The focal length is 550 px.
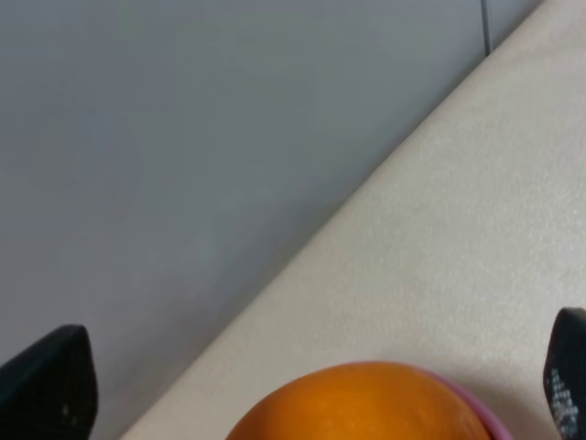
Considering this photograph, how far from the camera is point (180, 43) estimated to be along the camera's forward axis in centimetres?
20.9

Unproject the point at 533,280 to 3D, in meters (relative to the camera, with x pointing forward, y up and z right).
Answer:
(0.232, -0.023, 0.097)

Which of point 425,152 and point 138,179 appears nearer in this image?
point 138,179

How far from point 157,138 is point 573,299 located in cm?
17.7

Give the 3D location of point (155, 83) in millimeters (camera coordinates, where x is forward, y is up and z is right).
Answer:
(210, 52, -54)

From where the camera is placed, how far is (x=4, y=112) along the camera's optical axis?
0.594ft

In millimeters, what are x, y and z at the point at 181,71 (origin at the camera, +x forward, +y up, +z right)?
(215, 59, -45)

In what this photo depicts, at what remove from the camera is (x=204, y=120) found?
0.232 m

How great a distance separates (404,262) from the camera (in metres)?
0.258

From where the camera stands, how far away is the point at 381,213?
0.280 m

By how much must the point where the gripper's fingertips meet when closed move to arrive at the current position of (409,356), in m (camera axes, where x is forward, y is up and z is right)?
(0.108, -0.025, 0.043)

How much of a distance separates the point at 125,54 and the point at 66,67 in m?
0.021

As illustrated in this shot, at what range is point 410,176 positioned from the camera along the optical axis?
288mm

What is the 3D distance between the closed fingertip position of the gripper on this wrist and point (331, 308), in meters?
0.135

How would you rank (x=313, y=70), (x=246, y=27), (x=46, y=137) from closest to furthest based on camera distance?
(x=46, y=137)
(x=246, y=27)
(x=313, y=70)

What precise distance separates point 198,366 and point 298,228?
86 millimetres

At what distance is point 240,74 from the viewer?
233mm

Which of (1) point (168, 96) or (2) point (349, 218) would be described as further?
(2) point (349, 218)

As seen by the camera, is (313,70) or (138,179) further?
(313,70)

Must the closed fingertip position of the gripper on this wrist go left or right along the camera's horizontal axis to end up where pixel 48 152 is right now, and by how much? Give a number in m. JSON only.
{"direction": "left", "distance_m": 0.092}

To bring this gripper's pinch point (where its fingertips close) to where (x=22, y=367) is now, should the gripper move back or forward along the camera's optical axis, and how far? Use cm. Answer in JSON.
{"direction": "back", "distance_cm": 2.2}

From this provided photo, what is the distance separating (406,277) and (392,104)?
10.1 centimetres

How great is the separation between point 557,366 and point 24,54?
0.173 meters

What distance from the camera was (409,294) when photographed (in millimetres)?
248

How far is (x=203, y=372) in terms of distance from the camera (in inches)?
10.36

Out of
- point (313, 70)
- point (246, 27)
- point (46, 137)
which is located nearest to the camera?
point (46, 137)

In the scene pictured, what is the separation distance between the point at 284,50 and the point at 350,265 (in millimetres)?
104
